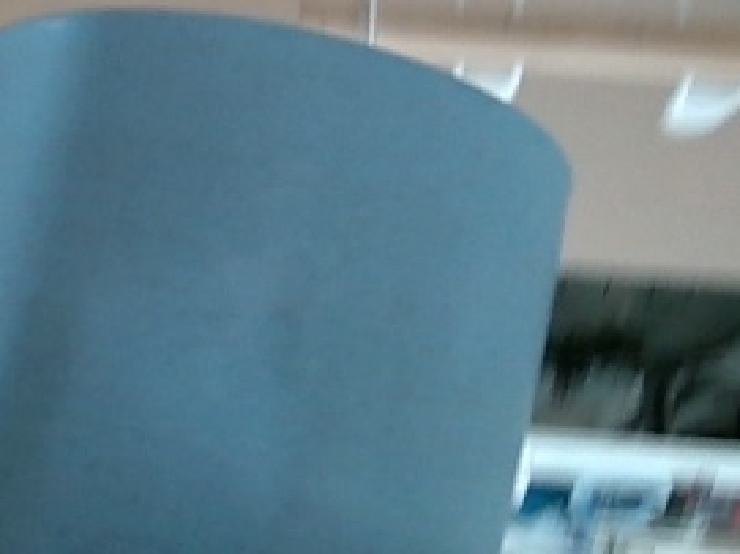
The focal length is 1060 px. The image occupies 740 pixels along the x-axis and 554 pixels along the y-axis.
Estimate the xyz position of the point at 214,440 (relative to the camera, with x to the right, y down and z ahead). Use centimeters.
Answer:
(-1.5, 1.5, 9.9)

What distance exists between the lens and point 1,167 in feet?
0.344

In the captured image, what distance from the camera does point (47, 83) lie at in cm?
10.4

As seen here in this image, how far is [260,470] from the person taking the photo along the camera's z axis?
0.100 metres

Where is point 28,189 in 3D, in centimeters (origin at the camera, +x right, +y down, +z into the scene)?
(-3.4, -0.9, 10.3)

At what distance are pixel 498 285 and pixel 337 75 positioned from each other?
0.029 metres

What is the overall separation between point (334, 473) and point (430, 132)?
0.035m

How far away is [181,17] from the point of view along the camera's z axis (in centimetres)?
10.0

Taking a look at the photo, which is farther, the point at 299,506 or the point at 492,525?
the point at 492,525

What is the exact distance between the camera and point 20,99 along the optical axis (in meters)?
0.105

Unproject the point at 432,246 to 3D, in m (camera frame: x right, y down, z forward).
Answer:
(0.006, -0.003, 0.108)

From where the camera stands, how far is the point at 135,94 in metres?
0.101

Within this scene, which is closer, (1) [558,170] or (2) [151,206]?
(2) [151,206]

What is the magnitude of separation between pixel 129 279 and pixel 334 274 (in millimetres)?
20

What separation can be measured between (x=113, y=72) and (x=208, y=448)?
38 mm

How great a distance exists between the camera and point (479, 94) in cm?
11.0

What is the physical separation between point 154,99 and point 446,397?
43 millimetres

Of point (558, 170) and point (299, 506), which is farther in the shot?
point (558, 170)

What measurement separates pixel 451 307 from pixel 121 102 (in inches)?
1.54

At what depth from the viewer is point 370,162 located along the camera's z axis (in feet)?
0.339

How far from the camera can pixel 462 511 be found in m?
0.116
